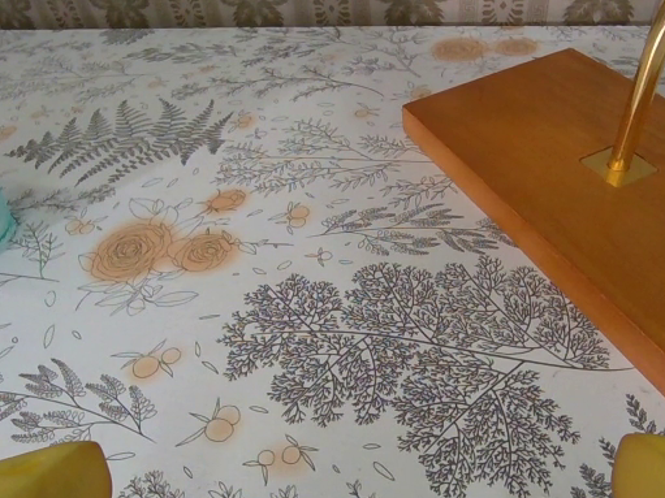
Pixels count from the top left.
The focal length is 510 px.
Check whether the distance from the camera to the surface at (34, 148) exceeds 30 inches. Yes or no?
No.

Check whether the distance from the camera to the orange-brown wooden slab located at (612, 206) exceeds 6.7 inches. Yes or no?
Yes.

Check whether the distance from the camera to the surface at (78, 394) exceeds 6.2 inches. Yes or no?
Yes.

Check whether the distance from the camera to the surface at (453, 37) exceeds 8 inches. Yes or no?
Yes.

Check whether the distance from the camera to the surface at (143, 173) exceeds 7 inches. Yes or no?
Yes.

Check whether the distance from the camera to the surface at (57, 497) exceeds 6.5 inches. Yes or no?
No.

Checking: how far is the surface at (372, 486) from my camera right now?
Roughly 7 inches.

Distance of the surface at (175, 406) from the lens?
Roughly 8 inches.

